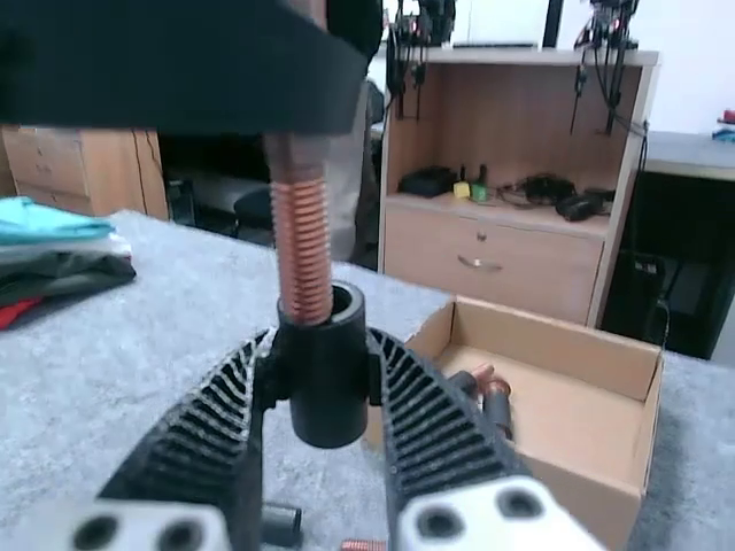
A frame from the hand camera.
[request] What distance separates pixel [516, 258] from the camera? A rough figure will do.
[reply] ~97 cm.
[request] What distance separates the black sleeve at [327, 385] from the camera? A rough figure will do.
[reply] ~12 cm.
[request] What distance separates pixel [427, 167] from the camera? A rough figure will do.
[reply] ~113 cm.
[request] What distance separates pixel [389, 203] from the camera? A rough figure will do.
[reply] ~105 cm.
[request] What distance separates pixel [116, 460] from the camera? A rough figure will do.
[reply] ~30 cm.
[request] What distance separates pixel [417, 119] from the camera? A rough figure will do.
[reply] ~105 cm.
